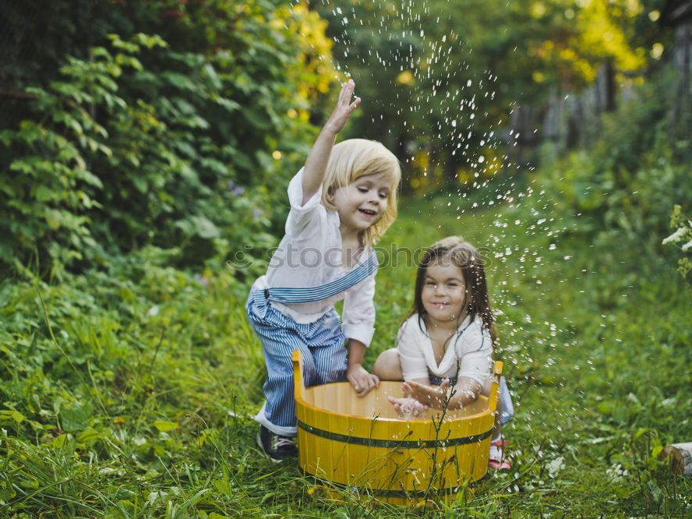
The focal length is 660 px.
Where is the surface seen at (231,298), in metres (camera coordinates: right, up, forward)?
(-0.66, -0.22, 3.78)

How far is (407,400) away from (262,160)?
3000mm

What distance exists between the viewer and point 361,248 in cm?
256

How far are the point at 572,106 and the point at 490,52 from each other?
294 inches

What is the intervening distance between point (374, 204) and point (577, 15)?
1823 cm

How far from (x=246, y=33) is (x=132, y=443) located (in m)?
3.41

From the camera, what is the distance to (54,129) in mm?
3763

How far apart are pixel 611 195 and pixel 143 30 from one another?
4469mm

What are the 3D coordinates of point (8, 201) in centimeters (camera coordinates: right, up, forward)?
(-169, 29, 333)

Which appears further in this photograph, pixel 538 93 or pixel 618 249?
pixel 538 93

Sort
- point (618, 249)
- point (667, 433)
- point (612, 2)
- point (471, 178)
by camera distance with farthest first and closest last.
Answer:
1. point (471, 178)
2. point (612, 2)
3. point (618, 249)
4. point (667, 433)

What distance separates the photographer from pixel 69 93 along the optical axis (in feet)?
11.2

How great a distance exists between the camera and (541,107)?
14.5 meters

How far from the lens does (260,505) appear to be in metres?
2.00

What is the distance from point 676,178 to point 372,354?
3333mm

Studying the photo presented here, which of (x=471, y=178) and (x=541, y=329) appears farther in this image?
(x=471, y=178)

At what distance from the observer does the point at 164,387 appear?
277 cm

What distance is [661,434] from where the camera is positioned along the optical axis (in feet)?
8.37

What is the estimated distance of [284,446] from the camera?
237 centimetres

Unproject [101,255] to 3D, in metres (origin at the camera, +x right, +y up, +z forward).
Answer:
(-1.39, 0.02, 3.78)

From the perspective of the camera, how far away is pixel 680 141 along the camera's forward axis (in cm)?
597

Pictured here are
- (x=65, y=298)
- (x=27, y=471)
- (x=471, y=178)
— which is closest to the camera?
(x=27, y=471)

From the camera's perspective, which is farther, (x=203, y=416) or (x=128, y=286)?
(x=128, y=286)
